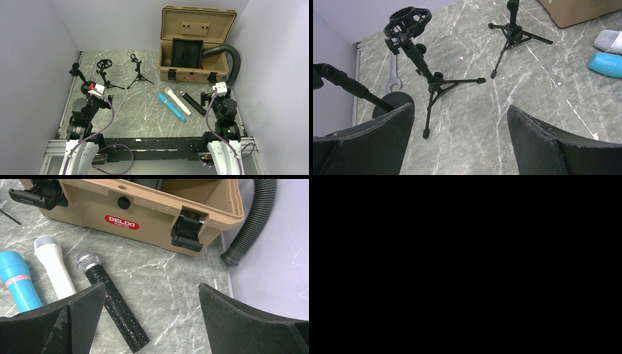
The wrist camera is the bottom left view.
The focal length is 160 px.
How far back from the lens is the black microphone at [113, 303] (mm)? Digits only. Answer: 307
Report the depth value at the spot at pixel [277, 245]. Give it in mm. Digits only. Answer: 341
distance from camera to the spot at pixel [132, 310] (mm)? Digits only. Answer: 341
whats closer to the camera the spot at pixel [48, 312] or the spot at pixel [153, 344] Answer: spot at pixel [48, 312]
